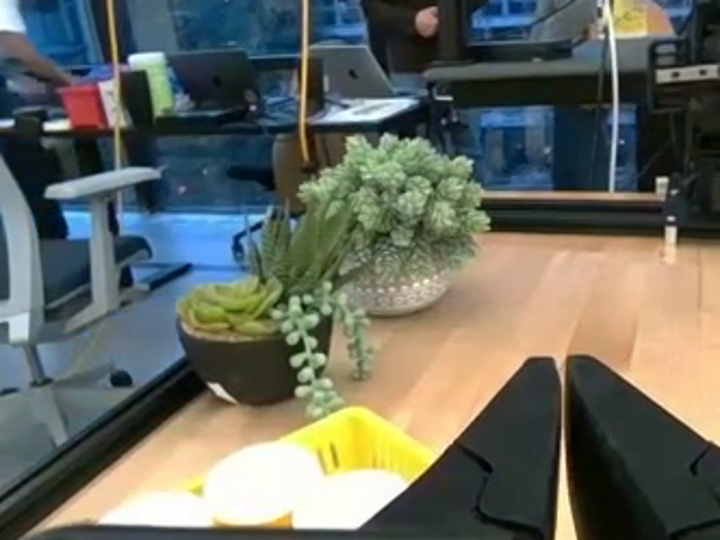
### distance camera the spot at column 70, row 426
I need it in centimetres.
206.8 centimetres.

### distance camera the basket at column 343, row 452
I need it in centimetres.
34.2 centimetres.

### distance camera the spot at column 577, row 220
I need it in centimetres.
73.9 centimetres.

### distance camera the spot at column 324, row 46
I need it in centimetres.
247.5 centimetres.

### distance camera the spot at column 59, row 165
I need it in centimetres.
269.3 centimetres.

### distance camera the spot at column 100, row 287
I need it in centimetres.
182.4 centimetres.

